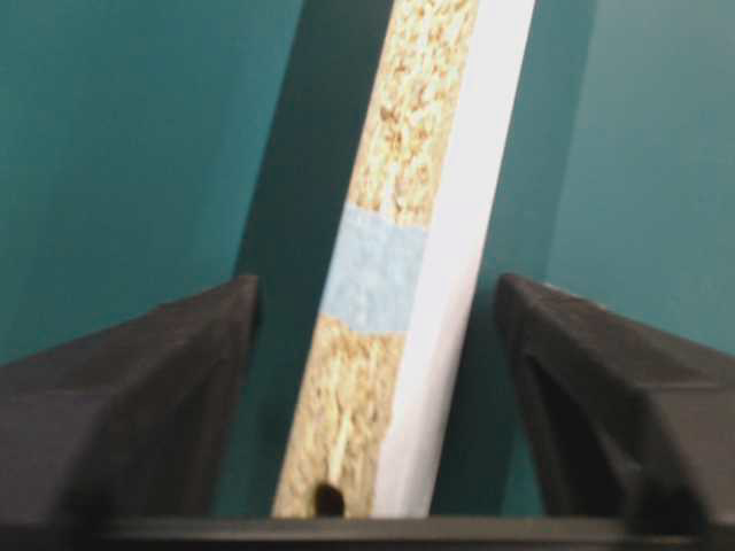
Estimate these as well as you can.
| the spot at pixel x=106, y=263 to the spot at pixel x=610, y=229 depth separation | 32 mm |
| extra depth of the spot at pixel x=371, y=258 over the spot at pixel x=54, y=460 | 47 mm |
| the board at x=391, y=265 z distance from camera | 116 mm |
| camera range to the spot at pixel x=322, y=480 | 112 mm |
